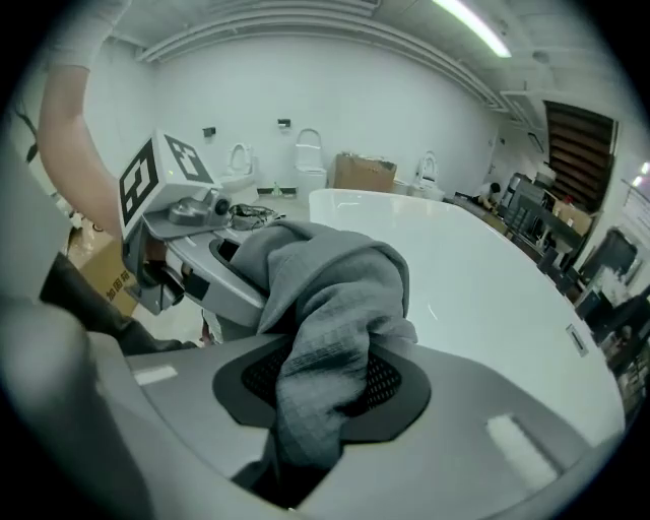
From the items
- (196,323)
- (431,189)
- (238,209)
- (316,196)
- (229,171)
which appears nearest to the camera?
(316,196)

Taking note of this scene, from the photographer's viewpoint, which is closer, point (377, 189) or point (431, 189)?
point (377, 189)

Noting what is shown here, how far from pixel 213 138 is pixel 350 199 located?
100.82 inches

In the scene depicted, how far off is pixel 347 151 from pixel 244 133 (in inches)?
60.83

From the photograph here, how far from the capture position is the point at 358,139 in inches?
77.07

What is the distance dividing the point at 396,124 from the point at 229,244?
288.6 centimetres

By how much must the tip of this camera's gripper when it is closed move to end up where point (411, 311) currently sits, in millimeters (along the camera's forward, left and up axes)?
(536, -405, -210)

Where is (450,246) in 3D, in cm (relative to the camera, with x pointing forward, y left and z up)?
(58.9, -56.3, 4.1)

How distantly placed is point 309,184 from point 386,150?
1.480 m

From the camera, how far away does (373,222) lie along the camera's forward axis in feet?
1.783

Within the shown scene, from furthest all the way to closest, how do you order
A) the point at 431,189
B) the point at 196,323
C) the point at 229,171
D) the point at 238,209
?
the point at 431,189
the point at 229,171
the point at 238,209
the point at 196,323

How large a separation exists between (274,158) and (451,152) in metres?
3.193

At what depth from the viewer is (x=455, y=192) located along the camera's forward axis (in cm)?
264.6

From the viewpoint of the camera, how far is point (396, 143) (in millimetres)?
2018

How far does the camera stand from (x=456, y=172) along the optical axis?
2.363 m

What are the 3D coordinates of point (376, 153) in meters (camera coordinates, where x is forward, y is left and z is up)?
(2.107, -0.782, 1.601)

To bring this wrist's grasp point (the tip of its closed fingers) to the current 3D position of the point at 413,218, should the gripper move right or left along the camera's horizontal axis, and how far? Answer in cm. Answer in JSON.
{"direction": "right", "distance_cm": 36.1}

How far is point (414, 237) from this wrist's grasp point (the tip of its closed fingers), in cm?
63.1

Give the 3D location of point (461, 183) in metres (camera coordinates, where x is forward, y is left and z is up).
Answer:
(2.519, -2.934, 1.566)

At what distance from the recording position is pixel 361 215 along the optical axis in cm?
52.6

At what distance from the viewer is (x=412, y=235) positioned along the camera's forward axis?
591 millimetres

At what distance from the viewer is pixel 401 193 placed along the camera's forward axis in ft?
6.517

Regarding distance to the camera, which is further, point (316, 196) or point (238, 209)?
point (238, 209)

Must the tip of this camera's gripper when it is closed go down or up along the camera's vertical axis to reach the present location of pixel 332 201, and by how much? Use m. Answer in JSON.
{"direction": "up", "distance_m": 0.227}

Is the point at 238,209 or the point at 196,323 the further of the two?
the point at 238,209

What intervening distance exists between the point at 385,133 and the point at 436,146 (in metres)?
1.060

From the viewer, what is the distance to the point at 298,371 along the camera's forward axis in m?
0.080
